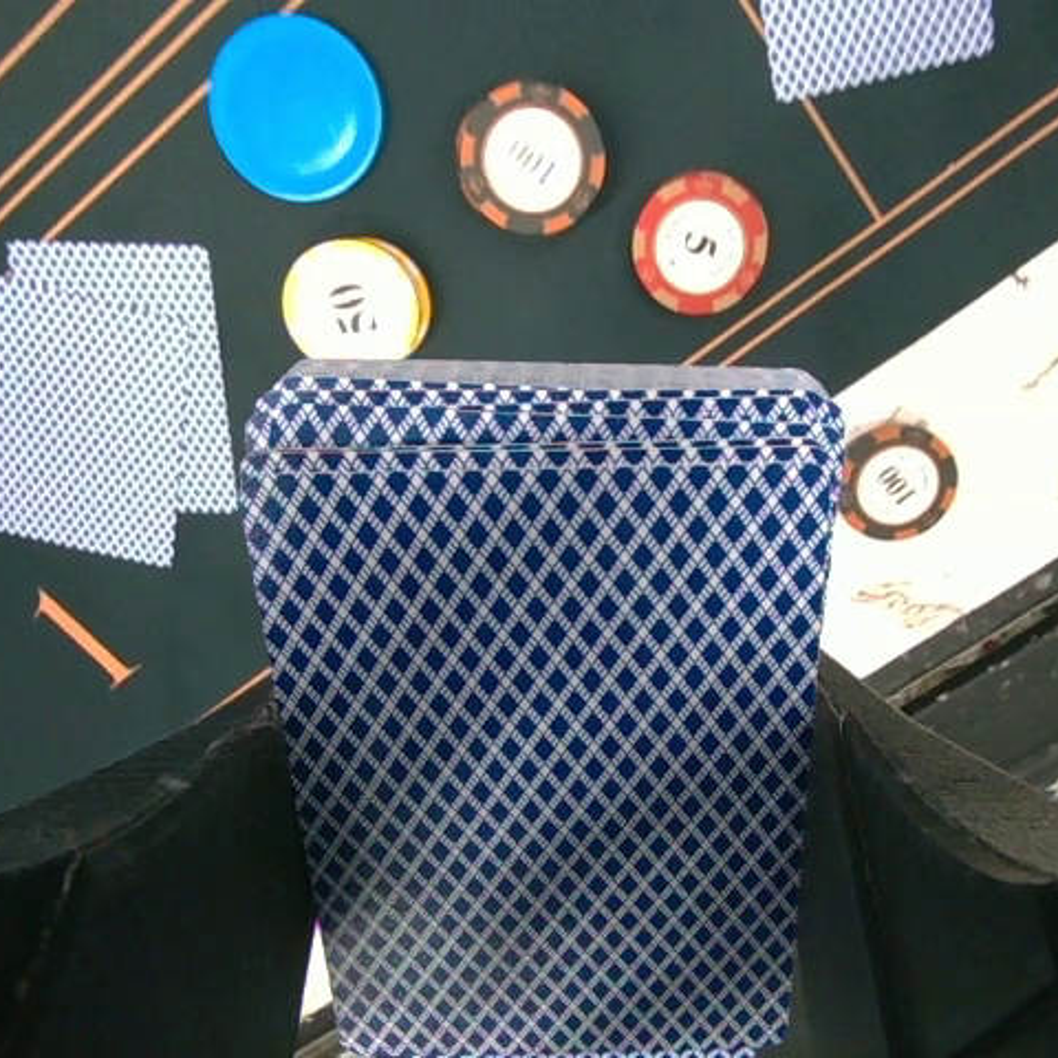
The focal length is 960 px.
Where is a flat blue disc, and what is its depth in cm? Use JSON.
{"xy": [296, 104], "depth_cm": 27.3}
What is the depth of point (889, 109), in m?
0.28
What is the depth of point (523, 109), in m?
0.26
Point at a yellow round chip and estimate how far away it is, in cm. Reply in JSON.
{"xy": [355, 298], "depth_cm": 28.3}
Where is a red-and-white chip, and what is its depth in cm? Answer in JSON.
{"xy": [697, 241], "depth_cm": 28.3}
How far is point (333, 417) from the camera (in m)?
0.10
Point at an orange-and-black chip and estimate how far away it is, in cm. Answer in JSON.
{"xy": [530, 155], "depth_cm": 26.2}
